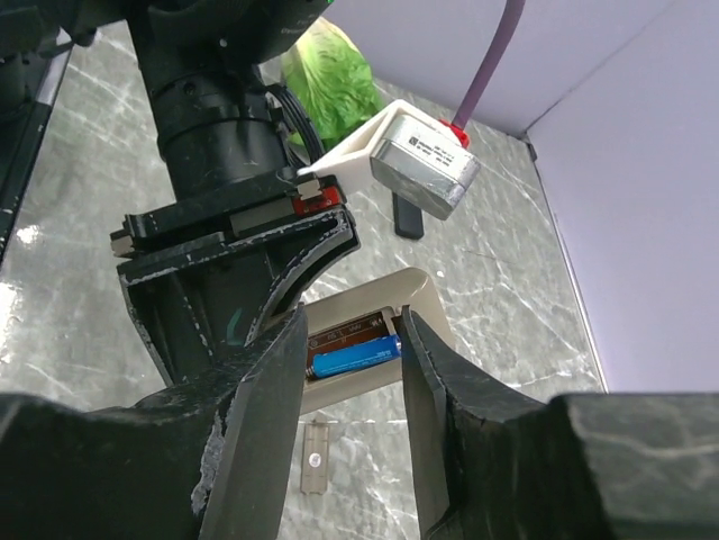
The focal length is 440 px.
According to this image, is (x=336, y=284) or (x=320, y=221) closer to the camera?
(x=320, y=221)

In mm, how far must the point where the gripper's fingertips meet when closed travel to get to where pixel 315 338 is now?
62

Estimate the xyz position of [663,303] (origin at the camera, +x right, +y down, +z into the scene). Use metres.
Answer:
(0.418, 0.050, 0.618)

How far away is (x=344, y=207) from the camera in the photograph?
195mm

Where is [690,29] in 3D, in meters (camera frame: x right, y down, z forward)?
(0.468, -0.344, 0.634)

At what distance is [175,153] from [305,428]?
276mm

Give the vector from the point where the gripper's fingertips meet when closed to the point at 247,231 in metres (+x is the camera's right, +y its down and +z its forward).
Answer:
(-0.047, -0.034, 0.043)

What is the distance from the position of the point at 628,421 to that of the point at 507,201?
0.730m

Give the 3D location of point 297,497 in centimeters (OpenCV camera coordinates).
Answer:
(-5.8, 19.0, 36.2)

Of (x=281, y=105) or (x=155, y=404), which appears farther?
(x=281, y=105)

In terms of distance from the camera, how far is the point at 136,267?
0.599 ft

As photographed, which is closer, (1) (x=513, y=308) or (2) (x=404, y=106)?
(2) (x=404, y=106)

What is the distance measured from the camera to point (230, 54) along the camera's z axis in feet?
0.626

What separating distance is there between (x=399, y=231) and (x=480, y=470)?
504mm

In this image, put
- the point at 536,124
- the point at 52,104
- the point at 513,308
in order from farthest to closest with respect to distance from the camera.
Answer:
the point at 536,124
the point at 513,308
the point at 52,104

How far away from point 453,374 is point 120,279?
0.501ft

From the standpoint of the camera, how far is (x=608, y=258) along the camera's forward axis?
698mm

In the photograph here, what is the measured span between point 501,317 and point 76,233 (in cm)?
48.7

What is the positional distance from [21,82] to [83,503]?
1.484 feet

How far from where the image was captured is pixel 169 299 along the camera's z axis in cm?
19.5

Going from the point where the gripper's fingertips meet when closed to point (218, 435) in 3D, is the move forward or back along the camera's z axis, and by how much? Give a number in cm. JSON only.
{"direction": "back", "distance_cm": 8.2}

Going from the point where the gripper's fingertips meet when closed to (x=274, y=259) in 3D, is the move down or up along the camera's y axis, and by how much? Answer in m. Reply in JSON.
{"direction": "up", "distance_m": 0.022}

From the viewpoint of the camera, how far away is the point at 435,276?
559 mm

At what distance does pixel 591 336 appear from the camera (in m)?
0.681

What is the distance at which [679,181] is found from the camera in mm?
622

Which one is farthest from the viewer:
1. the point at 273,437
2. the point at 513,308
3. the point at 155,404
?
the point at 513,308

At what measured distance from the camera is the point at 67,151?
388 millimetres
